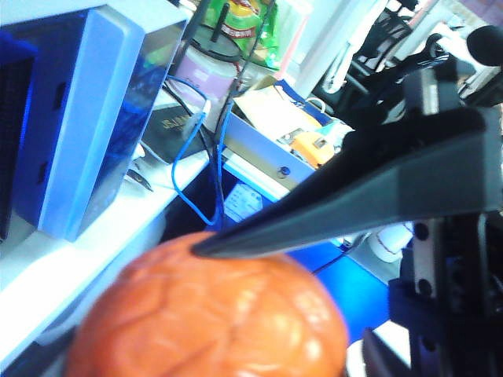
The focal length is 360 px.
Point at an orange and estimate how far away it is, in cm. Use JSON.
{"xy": [208, 310], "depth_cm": 7.7}
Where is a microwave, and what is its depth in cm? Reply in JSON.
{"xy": [75, 118], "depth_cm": 27.5}
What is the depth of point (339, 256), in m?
0.663
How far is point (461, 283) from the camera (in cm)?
12.2
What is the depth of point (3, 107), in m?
0.227
